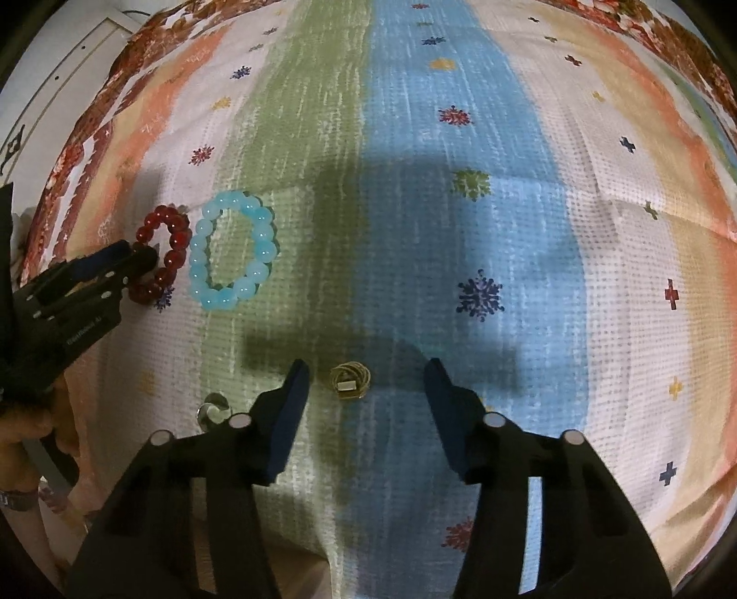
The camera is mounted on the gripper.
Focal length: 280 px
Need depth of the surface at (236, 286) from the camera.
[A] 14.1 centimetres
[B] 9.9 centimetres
A
